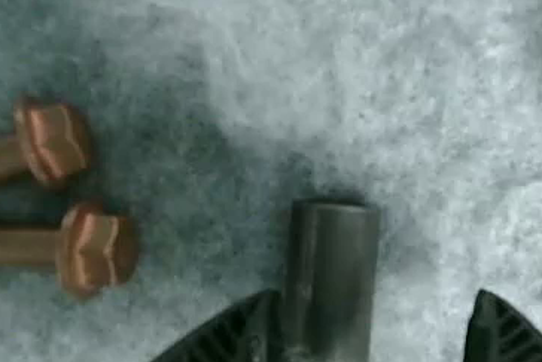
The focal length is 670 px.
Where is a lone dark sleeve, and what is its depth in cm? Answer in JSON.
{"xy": [332, 289], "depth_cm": 12.5}
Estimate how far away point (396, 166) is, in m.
0.14
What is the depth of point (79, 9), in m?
0.14
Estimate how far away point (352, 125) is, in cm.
13.8
